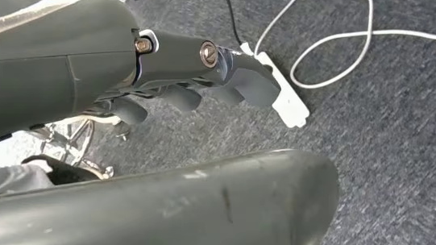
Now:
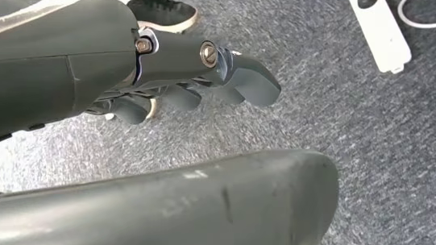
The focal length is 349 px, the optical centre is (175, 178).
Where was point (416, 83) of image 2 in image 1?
[318, 132]
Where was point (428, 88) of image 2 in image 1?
[328, 135]
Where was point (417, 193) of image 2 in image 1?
[341, 225]
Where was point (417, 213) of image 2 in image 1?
[345, 242]
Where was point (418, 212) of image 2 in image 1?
[346, 241]
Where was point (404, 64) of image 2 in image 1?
[306, 118]
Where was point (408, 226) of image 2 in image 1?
out of view
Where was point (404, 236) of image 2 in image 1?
out of view
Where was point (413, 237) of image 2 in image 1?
out of view
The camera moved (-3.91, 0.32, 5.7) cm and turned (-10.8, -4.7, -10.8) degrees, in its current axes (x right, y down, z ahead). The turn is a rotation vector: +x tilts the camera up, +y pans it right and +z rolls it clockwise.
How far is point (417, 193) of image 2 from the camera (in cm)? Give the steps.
Match in image 1: (341, 225)
Lens distortion: small
With the camera's turn undone = (341, 225) rotated by (10.8, 4.7, 10.8) degrees = (368, 194)
Parallax in x = 368 - 417 = -49 px
Pixels from centre = 368 - 175 = 193 px
Depth = (focal length · move right - pixels from centre · move ahead) / parallax = (349 · (-3.91) - 193 · 5.7) / (-49) = (-1364.59 - 1100.1) / (-49) = -2464.69 / (-49) = 50.3 cm
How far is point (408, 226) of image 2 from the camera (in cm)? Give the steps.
Match in image 1: out of view, so can't triangulate
Depth ≈ 48.7 cm
